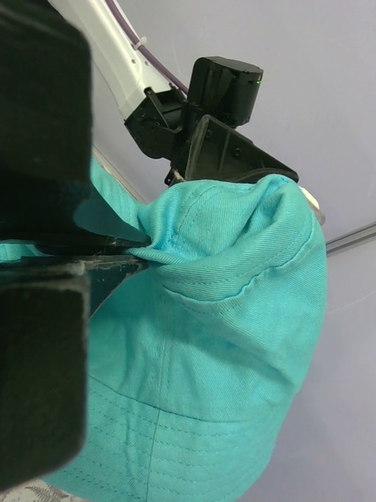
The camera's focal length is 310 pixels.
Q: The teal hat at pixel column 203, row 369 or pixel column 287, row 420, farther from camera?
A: Pixel column 287, row 420.
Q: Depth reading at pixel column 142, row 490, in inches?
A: 5.9 in.
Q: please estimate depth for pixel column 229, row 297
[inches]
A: 4.9 in.
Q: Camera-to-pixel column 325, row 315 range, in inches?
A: 25.8 in.
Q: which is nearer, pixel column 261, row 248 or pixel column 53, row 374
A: Pixel column 53, row 374.
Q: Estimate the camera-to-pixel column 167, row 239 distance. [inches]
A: 5.2 in.
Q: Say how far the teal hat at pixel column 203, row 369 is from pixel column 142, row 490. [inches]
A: 2.6 in.
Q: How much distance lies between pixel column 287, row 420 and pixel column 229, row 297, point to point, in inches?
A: 20.1 in.
